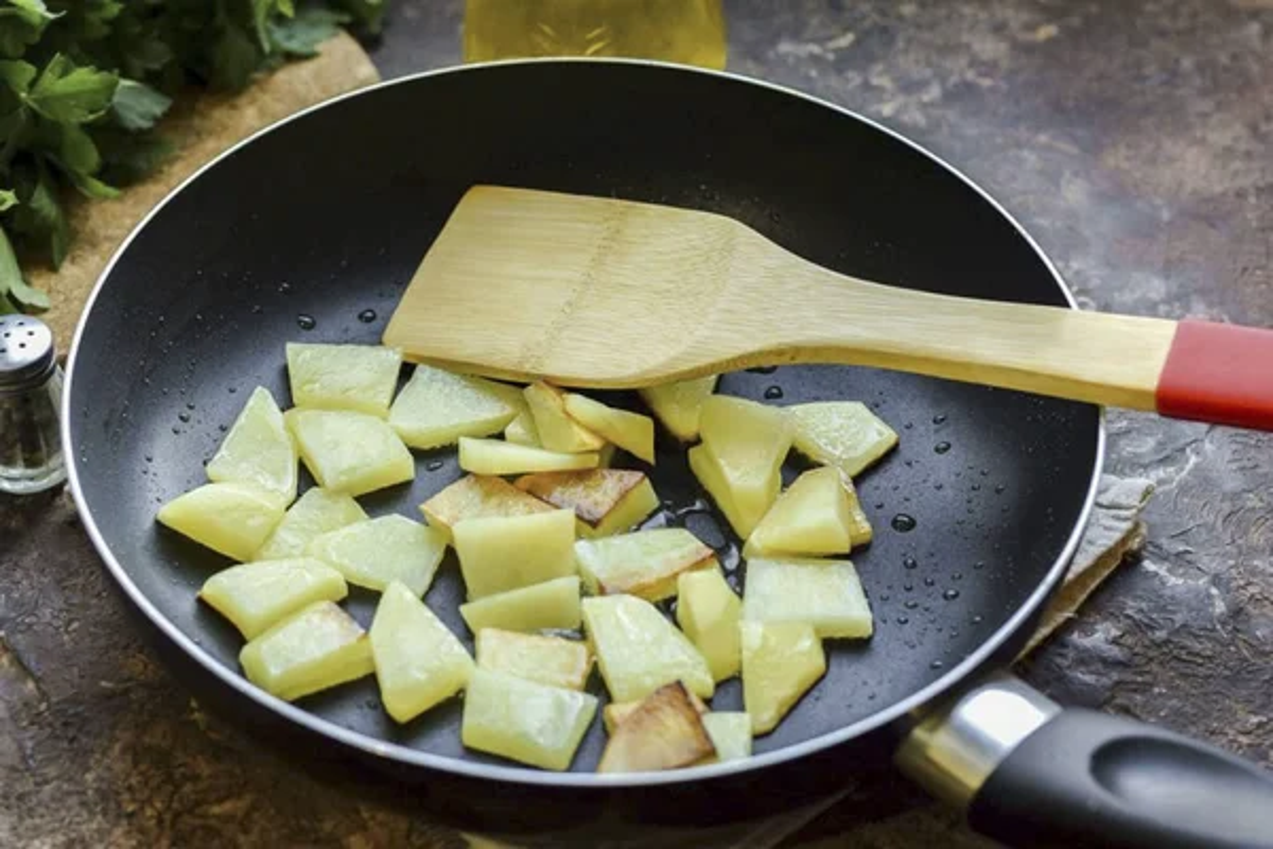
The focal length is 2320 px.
how far is pixel (499,597) from the pan rim near (518,771) in real life
(in centimetres) Return JSON.
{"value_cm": 8.9}
Work out how far the green herb leaf near (71,92) is from the camera's viewpoint. (in centimetres) Return JSON.
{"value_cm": 71.3}
The browned fried potato piece near (658,735) is how far from the camera? (in centimetres) Return JSON.
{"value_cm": 56.8}
What's the camera depth reading for the pan rim? (in centimetres) Return JSON.
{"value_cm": 53.5}
Need to know if pixel (423,676) is further from the camera than pixel (663,128). Return JSON.
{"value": false}
Find the real distance, not the image one, between pixel (663,128) and the green herb leaf near (71,92). (in centimetres) Return JSON.
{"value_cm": 18.5}
Compute the depth of the diced raw potato near (270,591) in camera coordinates. (in centimetres) Return JSON.
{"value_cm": 61.1}
